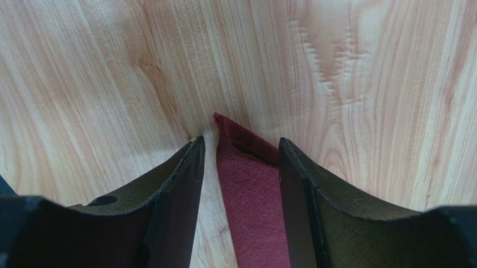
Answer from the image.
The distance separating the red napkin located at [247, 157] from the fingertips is 0.01m.
